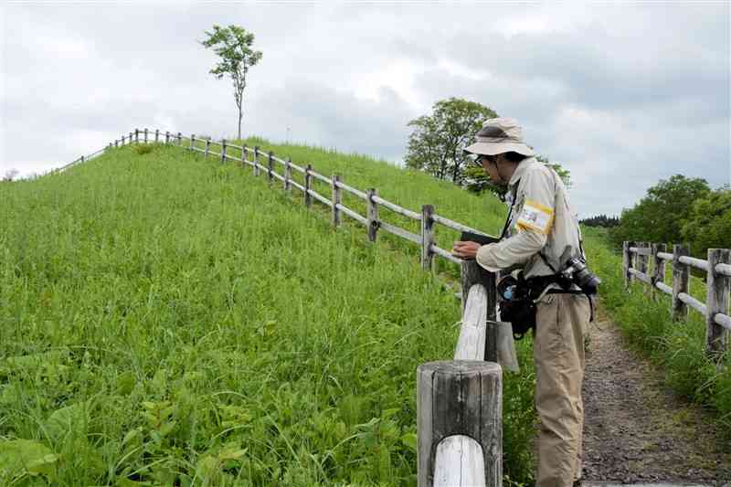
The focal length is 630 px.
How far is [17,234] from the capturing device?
8016 millimetres

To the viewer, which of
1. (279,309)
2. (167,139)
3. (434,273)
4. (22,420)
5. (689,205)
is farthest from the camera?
(689,205)

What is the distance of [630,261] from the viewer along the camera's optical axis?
480 inches

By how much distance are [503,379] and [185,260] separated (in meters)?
4.55

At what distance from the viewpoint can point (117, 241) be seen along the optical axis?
8.40m

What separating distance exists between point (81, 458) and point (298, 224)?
26.7 ft

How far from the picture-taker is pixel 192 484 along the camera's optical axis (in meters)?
2.71

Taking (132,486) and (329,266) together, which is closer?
(132,486)

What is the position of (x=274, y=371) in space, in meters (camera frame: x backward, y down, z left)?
(-4.29, 0.87, 0.62)

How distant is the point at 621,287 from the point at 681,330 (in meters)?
4.95

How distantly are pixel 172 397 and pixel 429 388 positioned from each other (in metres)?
2.58

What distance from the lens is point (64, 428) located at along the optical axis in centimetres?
328

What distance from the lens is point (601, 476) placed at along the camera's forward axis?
4543 millimetres

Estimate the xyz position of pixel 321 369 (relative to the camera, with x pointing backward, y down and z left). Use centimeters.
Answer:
(-441, 89, 31)

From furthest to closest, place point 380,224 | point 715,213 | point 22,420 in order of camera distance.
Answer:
1. point 715,213
2. point 380,224
3. point 22,420

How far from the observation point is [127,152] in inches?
1232

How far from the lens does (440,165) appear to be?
5181 centimetres

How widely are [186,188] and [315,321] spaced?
1077 cm

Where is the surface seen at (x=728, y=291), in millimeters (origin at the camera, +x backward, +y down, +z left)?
(-6281, 485, -3637)

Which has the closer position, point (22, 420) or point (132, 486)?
point (132, 486)

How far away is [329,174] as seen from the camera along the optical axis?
872 inches

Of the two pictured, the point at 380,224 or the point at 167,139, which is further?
the point at 167,139

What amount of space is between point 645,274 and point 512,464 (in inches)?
302
